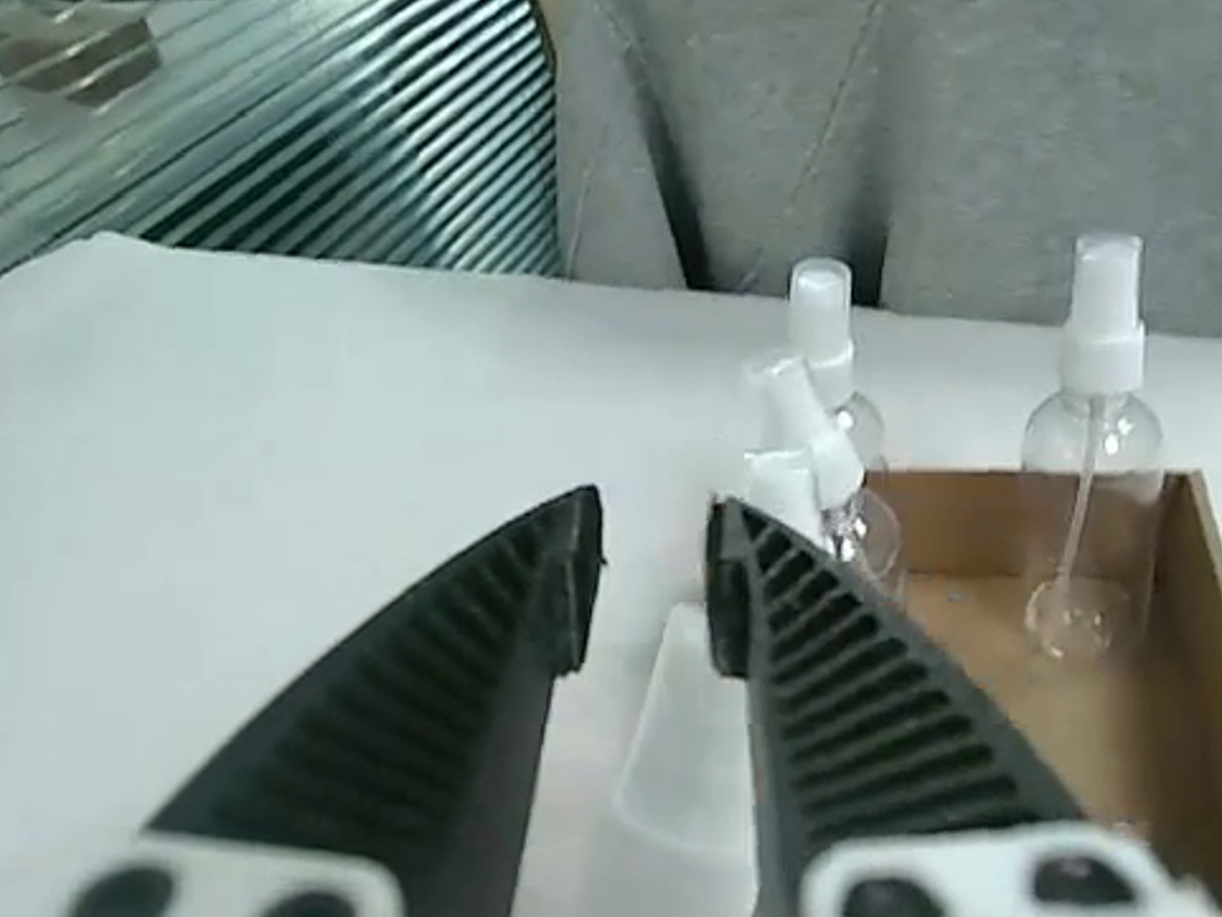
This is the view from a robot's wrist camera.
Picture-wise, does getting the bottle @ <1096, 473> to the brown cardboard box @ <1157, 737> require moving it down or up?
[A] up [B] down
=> [B]
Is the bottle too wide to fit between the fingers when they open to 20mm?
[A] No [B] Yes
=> [B]
